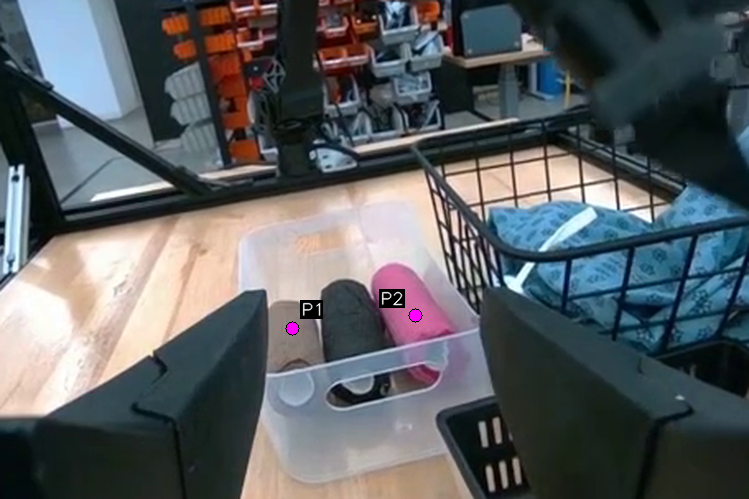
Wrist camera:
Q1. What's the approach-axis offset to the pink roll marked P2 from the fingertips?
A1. 20.9 cm

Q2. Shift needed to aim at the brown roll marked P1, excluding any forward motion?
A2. left 3.0 cm, down 13.6 cm

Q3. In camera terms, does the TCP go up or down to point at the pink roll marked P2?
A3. down

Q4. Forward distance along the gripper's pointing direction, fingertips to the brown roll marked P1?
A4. 20.9 cm

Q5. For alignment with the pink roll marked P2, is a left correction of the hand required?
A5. no

